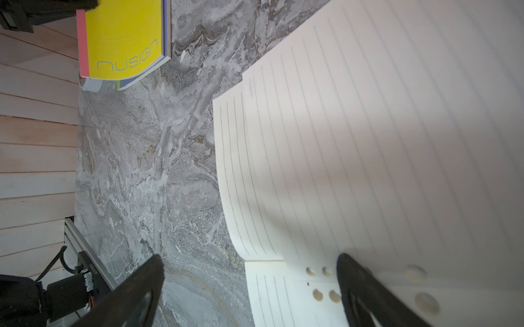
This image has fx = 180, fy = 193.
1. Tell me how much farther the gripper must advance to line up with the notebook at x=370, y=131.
Approximately 2.9 cm.
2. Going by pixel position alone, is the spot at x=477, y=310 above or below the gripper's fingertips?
Below.
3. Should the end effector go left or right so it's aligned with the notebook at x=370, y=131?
Right.
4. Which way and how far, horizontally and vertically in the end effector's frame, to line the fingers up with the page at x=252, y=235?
Left 0.1 cm, then down 2.9 cm.
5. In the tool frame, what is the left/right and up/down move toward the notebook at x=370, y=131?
Right 6.0 cm, then up 5.9 cm.
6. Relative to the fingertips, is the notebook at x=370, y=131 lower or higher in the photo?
Higher.
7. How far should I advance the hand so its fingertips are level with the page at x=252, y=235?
Approximately 4.5 cm.
